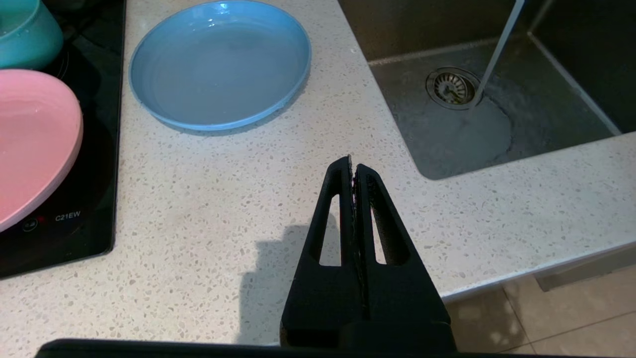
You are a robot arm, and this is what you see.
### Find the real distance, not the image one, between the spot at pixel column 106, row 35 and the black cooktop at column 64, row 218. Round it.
Close to 26 centimetres.

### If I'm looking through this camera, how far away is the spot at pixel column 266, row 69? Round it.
Close to 37 centimetres.

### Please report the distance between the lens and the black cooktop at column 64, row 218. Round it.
Around 29 centimetres.

